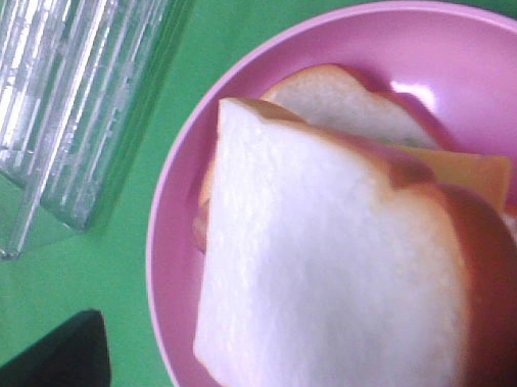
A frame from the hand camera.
Check whether the plate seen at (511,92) sits less than 71 mm away from the jaw tips. (Y/N)
N.
